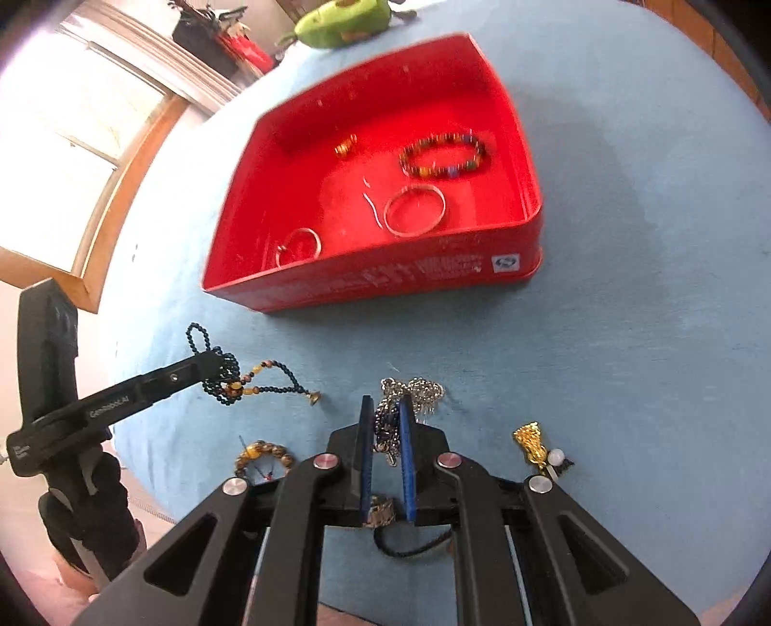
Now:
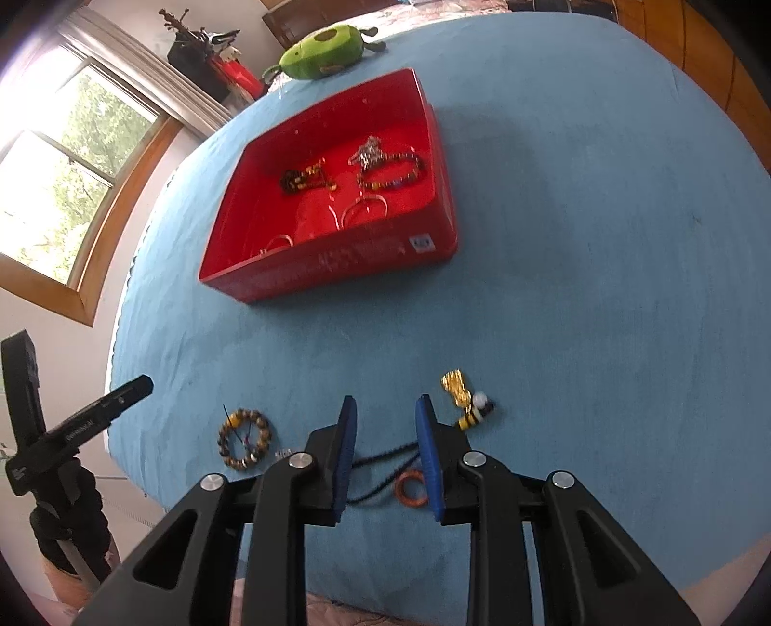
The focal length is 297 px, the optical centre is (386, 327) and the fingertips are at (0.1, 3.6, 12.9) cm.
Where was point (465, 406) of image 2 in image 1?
[539, 462]
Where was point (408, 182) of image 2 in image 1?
[467, 170]
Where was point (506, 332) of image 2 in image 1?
[593, 379]
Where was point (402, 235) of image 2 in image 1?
[482, 253]
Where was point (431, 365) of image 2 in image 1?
[504, 414]
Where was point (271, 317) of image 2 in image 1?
[294, 333]
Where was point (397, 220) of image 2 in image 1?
[480, 236]
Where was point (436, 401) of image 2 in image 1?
[506, 456]
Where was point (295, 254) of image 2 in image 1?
[330, 266]
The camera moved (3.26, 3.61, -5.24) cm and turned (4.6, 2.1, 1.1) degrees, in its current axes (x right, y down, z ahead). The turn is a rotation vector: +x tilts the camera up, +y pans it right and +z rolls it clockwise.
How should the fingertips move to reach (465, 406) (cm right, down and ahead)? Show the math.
Same point in image 1: (539, 462)
Lens distortion: too large to triangulate
Estimated depth ≈ 19.2 cm
Right of the camera ≈ 5.3 cm
Down from the camera ≈ 5.3 cm
Offset = (right, down, depth) - fingertips = (5.3, 5.3, 19.2) - (0.1, 3.6, 12.9) = (5.2, 1.7, 6.3) cm
Between the fingers? no
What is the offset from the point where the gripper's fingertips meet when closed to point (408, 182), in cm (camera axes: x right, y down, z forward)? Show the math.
Same point in image 1: (467, 170)
Lens distortion: too large to triangulate
Estimated depth ≈ 26.4 cm
Right of the camera ≈ 2.2 cm
Down from the camera ≈ -14.2 cm
Offset = (right, down, depth) - fingertips = (2.2, -14.2, 26.4) - (0.1, 3.6, 12.9) = (2.1, -17.8, 13.5) cm
Between the fingers? no
